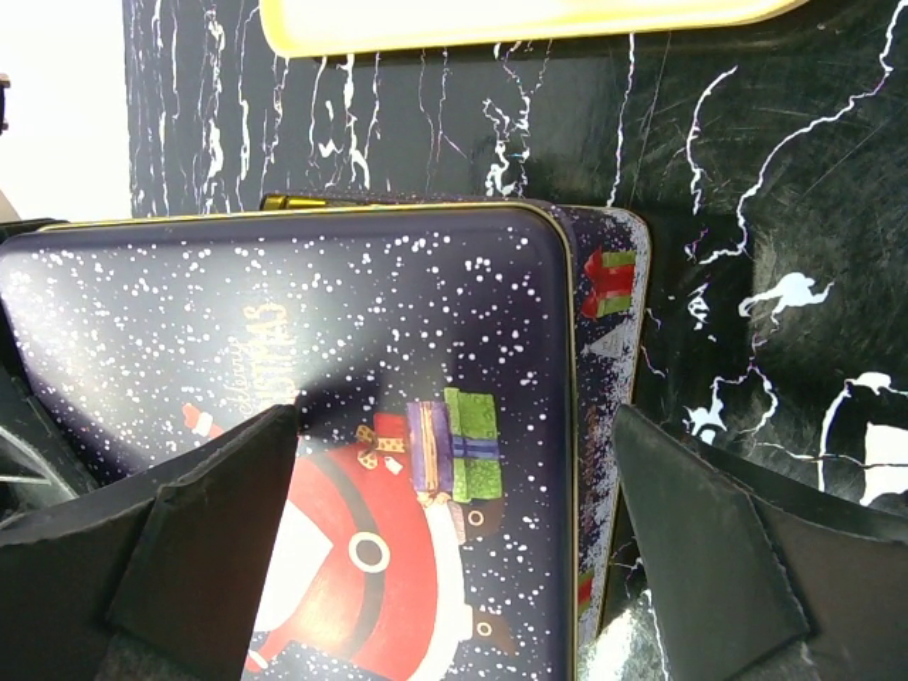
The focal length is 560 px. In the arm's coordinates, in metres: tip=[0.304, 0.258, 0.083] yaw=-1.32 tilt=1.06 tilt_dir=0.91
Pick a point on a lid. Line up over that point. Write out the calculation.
Lid: pixel (355, 426)
Spot straight below the gripper: (453, 418)
Gap right in the picture ≈ -0.016 m
Gap up in the picture ≈ -0.002 m
Picture right, in the arm's axes = (cos(yaw), sin(yaw)) = (cos(-1.32), sin(-1.32)) = (0.248, -0.969)
Picture up, in the arm's axes = (-sin(yaw), cos(yaw)) = (0.969, 0.248)
Move = gap right × picture right + gap up × picture up = -0.016 × (0.248, -0.969) + (-0.002) × (0.969, 0.248) = (-0.006, 0.015) m
Target = tip + move = (0.304, 0.258) + (-0.006, 0.015) = (0.298, 0.273) m
Length of the move = √((-0.006)² + 0.015²) = 0.016 m
Already lined up (within 0.02 m)? 0.016 < 0.02, so yes
